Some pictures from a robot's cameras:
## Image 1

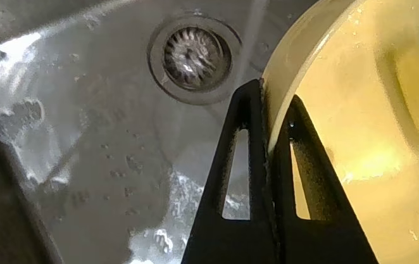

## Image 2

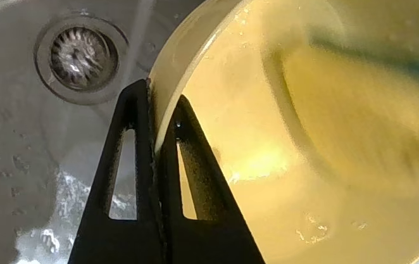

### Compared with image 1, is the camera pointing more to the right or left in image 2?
right

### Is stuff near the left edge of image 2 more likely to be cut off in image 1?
no

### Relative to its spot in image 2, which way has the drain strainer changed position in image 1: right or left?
right

